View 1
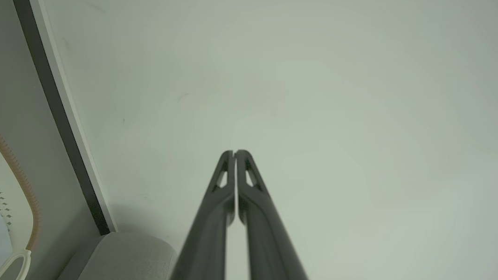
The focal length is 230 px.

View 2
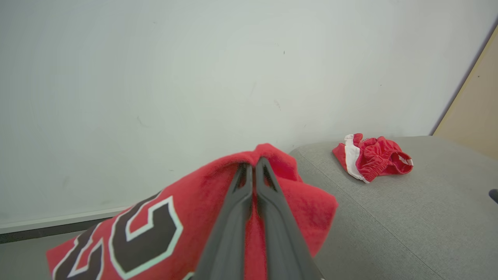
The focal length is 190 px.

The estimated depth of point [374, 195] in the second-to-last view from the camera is 775 millimetres.
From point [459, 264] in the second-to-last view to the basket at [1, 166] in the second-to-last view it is 1516 millimetres.
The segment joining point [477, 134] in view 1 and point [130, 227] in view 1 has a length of 1164 millimetres.
